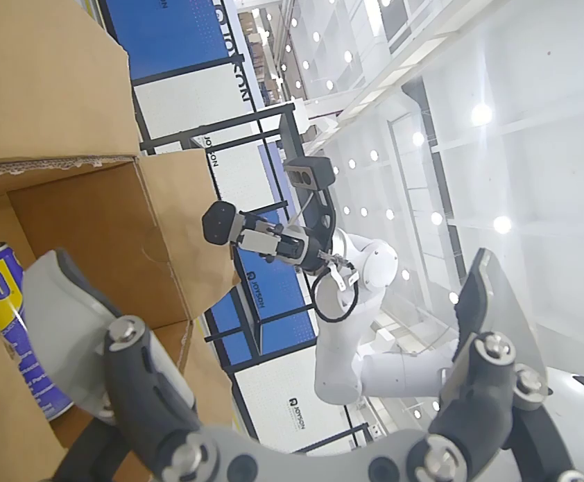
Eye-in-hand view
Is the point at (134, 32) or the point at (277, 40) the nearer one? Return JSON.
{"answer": "point at (134, 32)"}
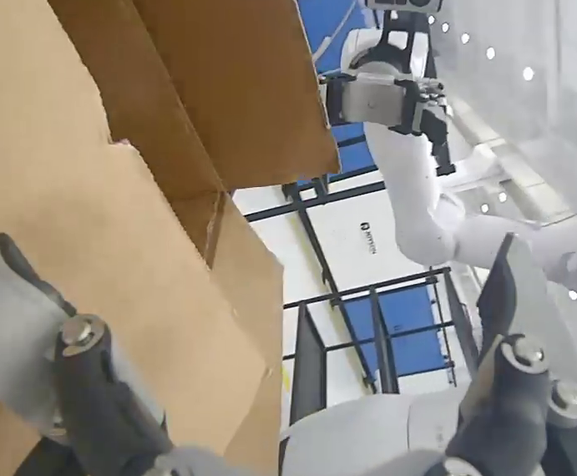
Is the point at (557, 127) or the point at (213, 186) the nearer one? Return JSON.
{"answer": "point at (213, 186)"}
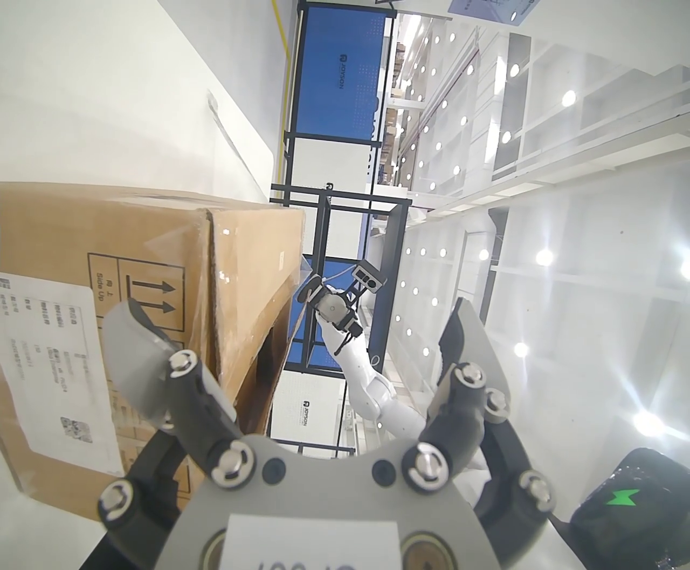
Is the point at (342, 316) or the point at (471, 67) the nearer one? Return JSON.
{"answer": "point at (342, 316)"}
